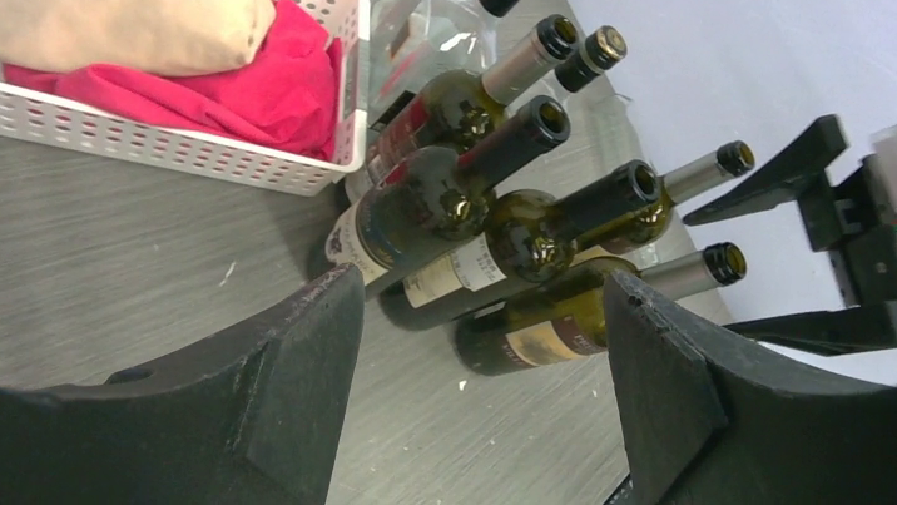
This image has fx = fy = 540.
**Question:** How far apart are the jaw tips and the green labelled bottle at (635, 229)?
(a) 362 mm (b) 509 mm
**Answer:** a

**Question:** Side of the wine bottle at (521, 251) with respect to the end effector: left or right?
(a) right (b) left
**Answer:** a

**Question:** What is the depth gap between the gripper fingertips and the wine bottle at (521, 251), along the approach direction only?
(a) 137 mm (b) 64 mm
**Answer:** a

